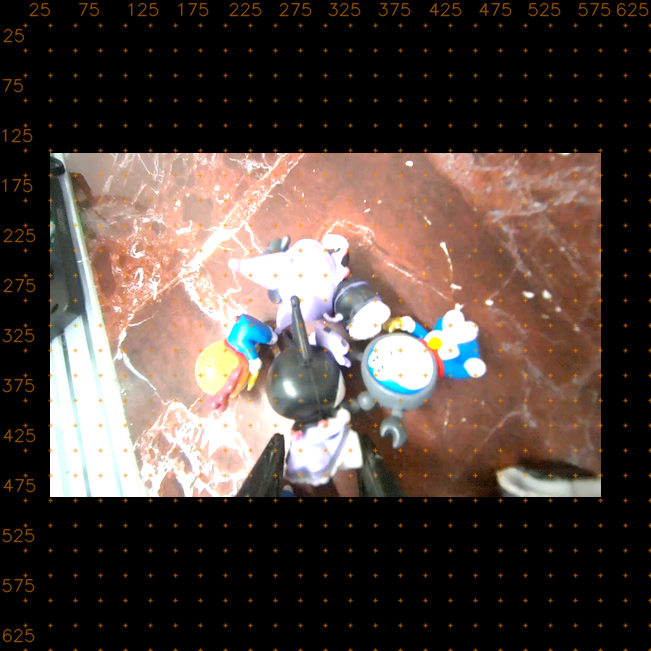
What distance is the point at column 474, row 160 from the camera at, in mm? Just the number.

107

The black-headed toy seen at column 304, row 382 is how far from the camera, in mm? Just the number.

78

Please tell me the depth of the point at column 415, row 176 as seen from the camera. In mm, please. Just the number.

113

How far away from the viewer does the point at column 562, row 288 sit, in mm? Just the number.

90

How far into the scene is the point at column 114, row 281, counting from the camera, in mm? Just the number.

167

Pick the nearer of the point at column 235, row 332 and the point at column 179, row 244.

point at column 235, row 332

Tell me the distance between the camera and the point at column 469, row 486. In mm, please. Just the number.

88

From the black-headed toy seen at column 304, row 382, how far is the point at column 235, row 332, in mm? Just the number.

48

